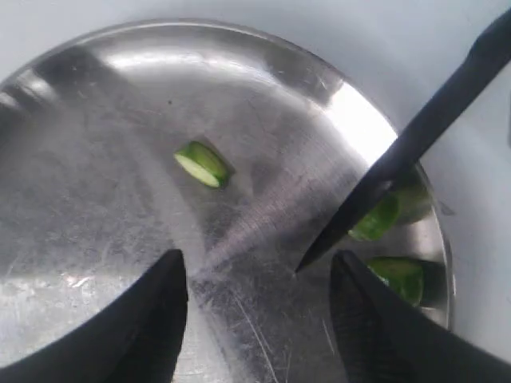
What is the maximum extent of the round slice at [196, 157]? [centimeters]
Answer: 2.6 cm end to end.
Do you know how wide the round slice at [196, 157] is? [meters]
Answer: The round slice at [196, 157]: about 0.016 m.
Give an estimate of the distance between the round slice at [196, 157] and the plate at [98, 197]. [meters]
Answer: 0.057 m
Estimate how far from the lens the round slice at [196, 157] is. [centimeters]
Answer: About 18.2 cm from the camera.
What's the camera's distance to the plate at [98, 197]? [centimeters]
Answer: Close to 19.8 cm.
